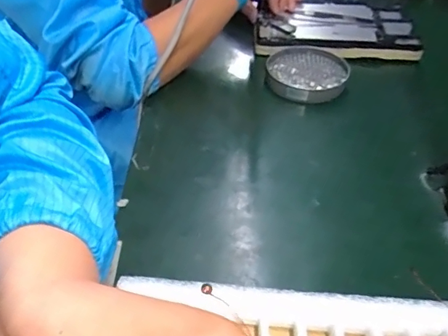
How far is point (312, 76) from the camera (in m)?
0.657
